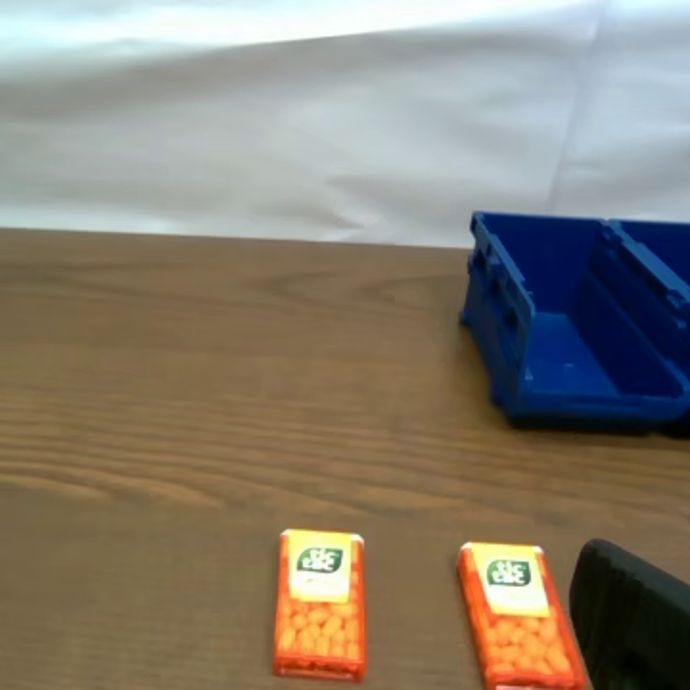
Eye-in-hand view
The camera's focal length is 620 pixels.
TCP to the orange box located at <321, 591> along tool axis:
5 in
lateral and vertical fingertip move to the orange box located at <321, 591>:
right 1 in and down 6 in
